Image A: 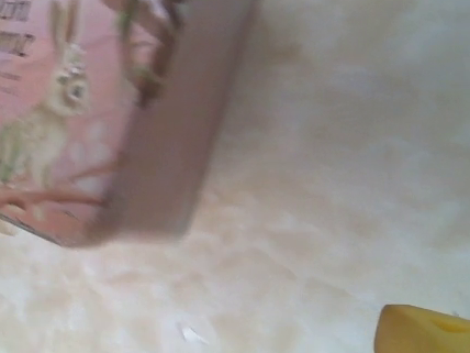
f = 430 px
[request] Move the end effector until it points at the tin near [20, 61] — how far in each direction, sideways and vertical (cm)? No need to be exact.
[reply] 7 left, 3 up
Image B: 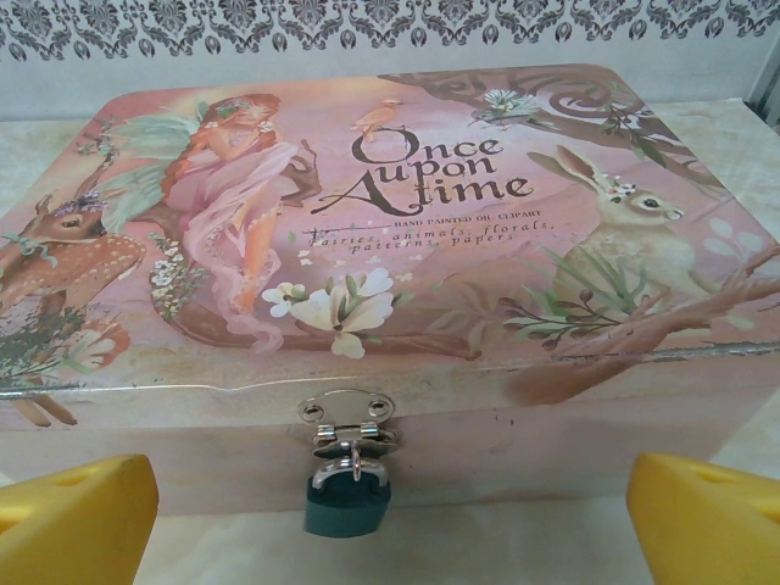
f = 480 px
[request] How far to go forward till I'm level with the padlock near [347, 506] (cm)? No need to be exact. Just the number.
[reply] 3
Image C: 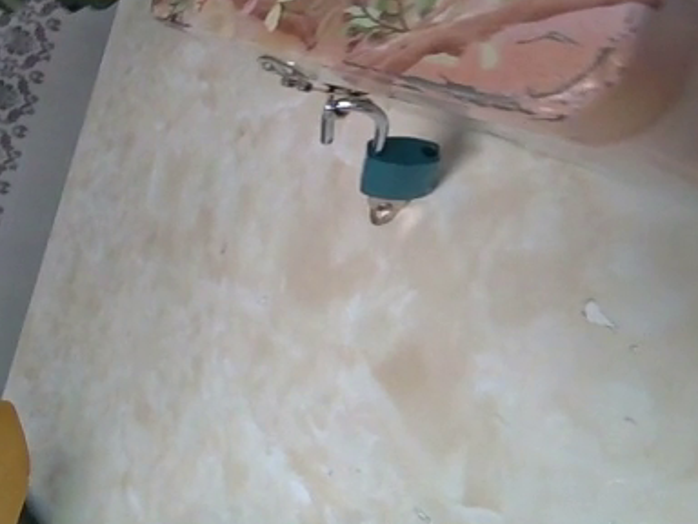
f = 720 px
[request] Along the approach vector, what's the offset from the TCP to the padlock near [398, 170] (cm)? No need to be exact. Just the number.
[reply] 15
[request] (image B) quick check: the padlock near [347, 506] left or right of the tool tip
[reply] left
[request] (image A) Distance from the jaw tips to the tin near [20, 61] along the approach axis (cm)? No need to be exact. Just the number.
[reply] 12
